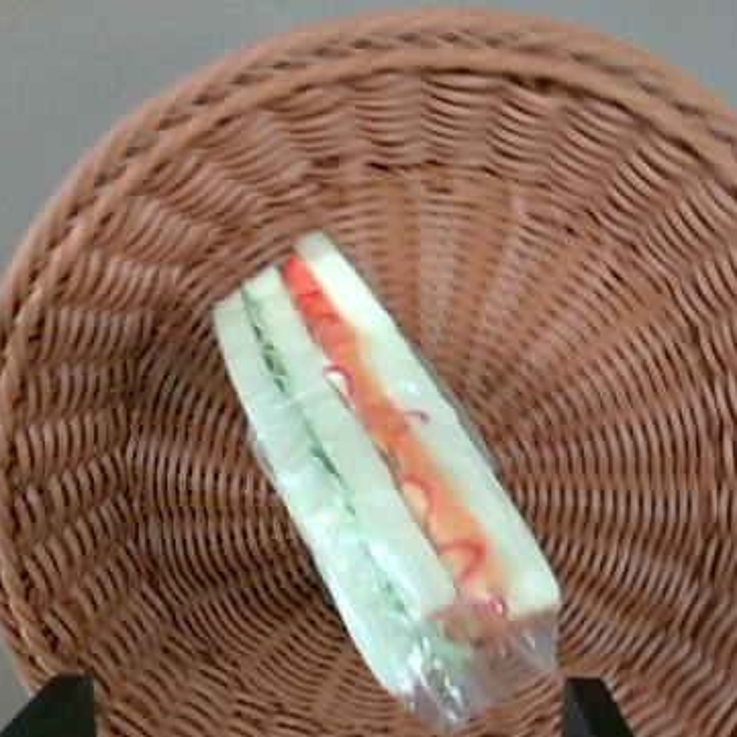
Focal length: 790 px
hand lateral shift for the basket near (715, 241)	Right 11.4 cm
